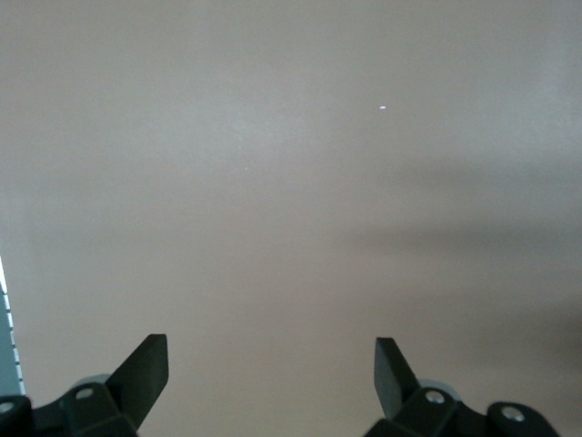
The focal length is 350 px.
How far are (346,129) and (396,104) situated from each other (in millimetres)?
83

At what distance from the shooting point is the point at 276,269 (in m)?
0.61

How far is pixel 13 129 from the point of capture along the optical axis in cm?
63.0

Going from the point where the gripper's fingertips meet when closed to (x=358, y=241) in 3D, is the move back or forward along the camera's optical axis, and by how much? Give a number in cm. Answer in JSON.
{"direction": "forward", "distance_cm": 41.8}

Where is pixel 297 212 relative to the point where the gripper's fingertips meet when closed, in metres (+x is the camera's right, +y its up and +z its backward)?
(0.017, 0.079, -0.422)

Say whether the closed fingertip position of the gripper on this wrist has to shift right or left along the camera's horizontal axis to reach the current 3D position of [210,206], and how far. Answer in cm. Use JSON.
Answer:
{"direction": "left", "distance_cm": 13.3}

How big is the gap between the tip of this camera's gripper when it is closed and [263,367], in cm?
53.2

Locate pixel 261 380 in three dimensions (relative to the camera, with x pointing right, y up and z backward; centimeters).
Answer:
(-6.1, -29.5, -65.8)

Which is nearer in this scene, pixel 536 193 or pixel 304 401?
pixel 536 193

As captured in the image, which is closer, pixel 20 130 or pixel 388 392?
pixel 388 392

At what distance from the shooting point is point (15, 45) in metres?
0.60

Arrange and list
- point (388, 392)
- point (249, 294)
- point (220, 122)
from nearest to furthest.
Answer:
point (388, 392)
point (220, 122)
point (249, 294)

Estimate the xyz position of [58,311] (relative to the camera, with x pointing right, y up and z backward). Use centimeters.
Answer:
(-46.7, -17.7, -69.3)

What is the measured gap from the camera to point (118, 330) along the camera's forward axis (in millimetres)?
681

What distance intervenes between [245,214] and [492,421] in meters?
0.53

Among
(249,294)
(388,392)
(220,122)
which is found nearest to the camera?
(388,392)

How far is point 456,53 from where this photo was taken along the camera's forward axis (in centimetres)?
50.7

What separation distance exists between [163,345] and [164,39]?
56.0 centimetres

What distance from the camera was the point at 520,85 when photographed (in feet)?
1.65

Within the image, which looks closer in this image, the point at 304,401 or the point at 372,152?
the point at 372,152

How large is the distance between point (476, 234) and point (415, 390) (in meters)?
0.51

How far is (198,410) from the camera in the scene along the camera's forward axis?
2.268ft

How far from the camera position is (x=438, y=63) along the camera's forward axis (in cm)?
51.3

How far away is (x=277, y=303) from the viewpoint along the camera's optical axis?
0.62 metres

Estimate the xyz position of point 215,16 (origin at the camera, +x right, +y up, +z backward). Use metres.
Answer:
(-0.121, 0.319, -0.544)

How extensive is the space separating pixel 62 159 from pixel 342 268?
1.751ft

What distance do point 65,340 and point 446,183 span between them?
0.78 meters
